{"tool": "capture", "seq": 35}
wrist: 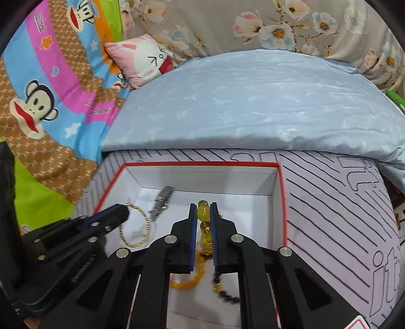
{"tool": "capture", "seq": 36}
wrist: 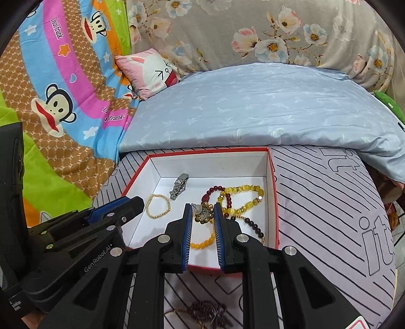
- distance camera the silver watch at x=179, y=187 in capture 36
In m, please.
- 0.288 m
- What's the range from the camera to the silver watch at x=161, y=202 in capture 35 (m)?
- 0.225 m
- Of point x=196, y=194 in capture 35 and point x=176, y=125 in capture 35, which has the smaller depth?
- point x=196, y=194 in capture 35
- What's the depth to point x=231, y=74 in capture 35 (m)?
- 0.499 m
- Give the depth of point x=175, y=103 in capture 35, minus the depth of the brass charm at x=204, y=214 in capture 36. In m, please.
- 0.270 m
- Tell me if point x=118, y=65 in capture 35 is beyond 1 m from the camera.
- nope
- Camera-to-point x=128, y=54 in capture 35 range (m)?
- 0.574 m
